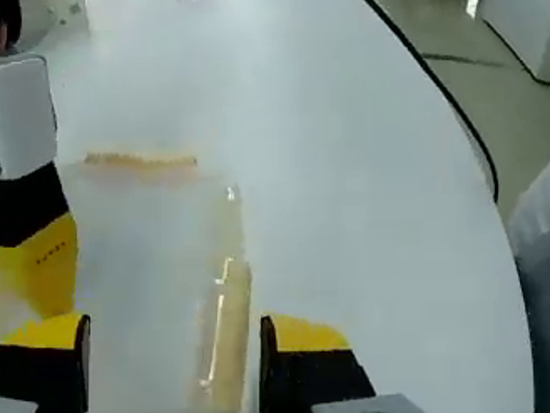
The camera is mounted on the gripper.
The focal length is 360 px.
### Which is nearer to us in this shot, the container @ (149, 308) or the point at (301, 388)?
point at (301, 388)

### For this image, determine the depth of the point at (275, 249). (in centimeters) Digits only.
23

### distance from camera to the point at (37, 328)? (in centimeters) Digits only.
8

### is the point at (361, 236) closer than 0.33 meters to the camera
yes

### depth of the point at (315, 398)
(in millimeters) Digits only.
76

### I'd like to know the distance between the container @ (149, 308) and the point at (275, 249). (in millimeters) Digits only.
85

